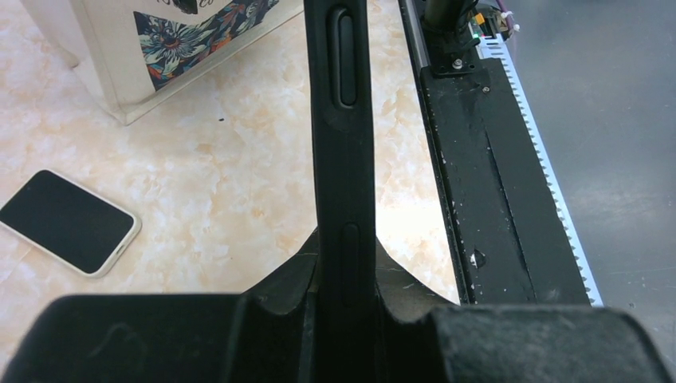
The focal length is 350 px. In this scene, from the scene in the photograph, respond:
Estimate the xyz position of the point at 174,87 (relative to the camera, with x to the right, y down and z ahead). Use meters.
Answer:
(-0.228, -0.141, 0.462)

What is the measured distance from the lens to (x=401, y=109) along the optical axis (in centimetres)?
45.2

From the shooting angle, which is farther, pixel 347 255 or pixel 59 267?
pixel 59 267

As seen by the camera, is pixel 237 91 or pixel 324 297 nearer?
pixel 324 297

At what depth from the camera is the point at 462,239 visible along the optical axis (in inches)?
14.77

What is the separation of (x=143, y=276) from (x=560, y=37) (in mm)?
631

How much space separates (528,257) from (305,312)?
0.351 meters

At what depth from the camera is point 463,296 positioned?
0.352 metres

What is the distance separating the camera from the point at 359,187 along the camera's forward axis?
0.245 feet

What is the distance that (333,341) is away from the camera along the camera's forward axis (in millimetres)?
77

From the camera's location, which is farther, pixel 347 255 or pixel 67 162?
pixel 67 162

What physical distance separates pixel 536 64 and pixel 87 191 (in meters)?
0.597

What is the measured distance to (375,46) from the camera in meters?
0.499

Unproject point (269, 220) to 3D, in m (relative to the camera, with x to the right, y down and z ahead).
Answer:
(-0.083, 0.032, 0.386)

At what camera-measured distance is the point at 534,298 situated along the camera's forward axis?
0.345m

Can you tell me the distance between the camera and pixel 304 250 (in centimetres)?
11.2

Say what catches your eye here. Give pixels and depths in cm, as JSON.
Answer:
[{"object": "black phone case", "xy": [343, 120], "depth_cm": 7.3}]

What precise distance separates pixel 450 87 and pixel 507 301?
27.7cm
